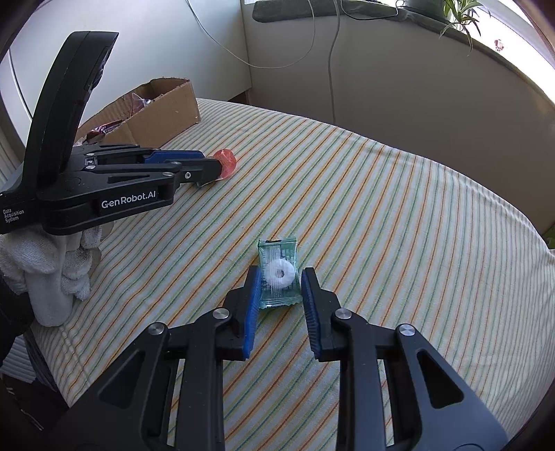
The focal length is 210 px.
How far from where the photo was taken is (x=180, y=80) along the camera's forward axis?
232 millimetres

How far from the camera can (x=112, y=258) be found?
0.145 metres

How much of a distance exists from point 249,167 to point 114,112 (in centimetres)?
30.5

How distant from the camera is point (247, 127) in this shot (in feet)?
0.774

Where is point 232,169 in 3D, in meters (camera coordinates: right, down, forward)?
(-0.041, -0.045, 0.186)

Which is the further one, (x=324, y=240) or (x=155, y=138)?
(x=155, y=138)

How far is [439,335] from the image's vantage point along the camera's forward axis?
0.094 meters

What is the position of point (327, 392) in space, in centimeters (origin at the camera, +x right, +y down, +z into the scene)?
(2.8, 9.7, 8.8)

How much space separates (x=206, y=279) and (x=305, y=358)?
0.268ft

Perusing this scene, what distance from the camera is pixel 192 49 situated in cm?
38.5

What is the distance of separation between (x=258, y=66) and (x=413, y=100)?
47.1cm

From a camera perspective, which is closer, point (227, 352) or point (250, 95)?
point (227, 352)

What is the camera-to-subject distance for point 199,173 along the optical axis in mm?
153

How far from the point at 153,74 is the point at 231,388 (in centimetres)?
56.5

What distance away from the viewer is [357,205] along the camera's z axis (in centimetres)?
16.1

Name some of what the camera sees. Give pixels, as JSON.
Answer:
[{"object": "green wrapped ring mint", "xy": [279, 273]}]

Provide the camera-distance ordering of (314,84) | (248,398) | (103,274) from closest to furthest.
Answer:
(248,398)
(103,274)
(314,84)

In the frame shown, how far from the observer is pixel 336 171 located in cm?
18.4
